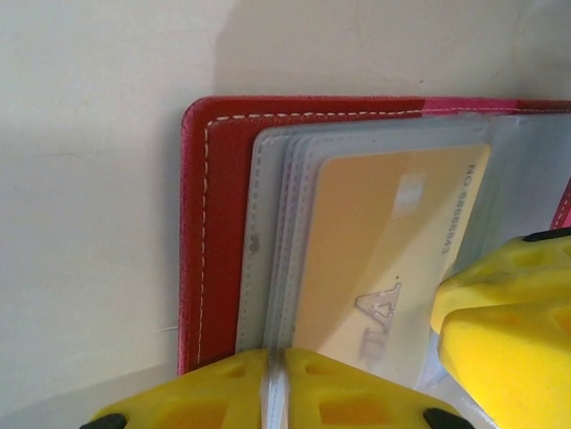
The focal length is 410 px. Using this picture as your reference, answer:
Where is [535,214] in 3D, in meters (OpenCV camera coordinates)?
(0.093, 0.000, 0.156)

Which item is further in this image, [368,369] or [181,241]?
[368,369]

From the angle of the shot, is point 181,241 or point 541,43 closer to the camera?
point 181,241

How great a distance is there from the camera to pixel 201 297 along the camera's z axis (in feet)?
0.252

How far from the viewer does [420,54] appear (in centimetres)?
9.5

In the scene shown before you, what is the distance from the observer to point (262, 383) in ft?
0.252

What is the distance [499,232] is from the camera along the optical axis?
144mm

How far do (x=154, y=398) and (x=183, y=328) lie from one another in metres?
0.014

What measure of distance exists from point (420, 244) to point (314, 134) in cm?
5.1

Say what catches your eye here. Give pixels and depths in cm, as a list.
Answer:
- orange-tan credit card [372, 258]: 9.9 cm

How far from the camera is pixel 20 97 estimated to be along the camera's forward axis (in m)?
0.053

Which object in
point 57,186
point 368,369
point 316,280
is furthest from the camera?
point 368,369

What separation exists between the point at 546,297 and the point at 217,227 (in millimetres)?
88

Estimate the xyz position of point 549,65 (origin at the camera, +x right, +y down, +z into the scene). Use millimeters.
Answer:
(83, -47, 133)

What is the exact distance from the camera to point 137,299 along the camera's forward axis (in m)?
0.075

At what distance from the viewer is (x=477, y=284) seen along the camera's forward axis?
11.5 centimetres

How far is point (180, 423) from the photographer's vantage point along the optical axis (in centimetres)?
7.0

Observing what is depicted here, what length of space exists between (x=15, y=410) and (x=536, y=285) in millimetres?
120
